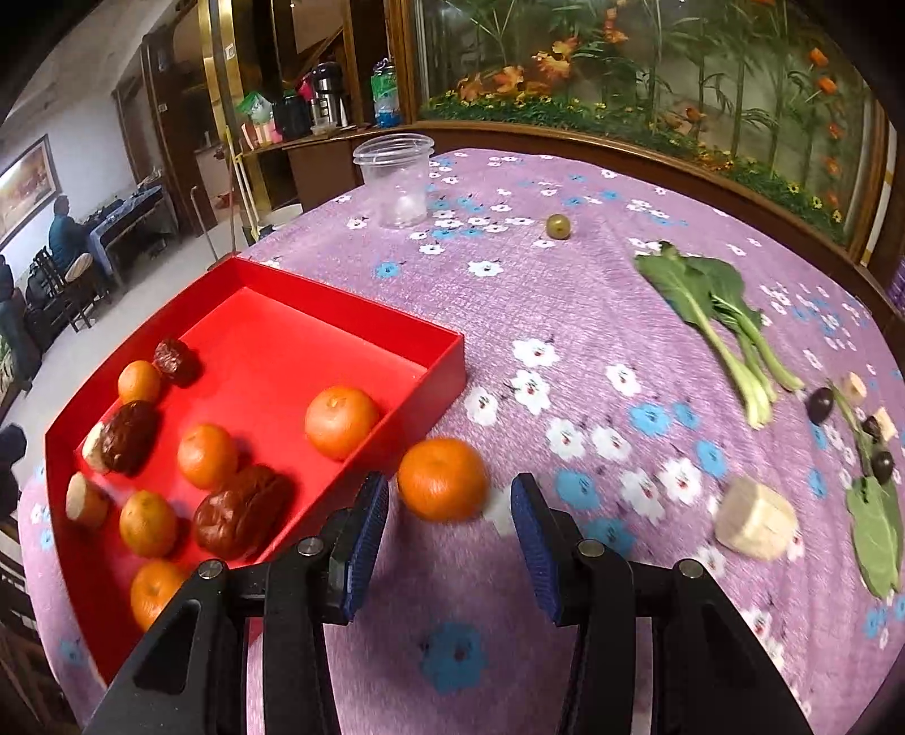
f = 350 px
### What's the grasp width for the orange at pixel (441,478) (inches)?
1.3

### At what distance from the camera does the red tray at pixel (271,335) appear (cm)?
21.2

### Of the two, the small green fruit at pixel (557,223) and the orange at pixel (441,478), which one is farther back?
small green fruit

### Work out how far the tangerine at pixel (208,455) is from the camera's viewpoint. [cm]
12.6

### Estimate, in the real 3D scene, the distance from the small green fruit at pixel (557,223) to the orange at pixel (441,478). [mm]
256

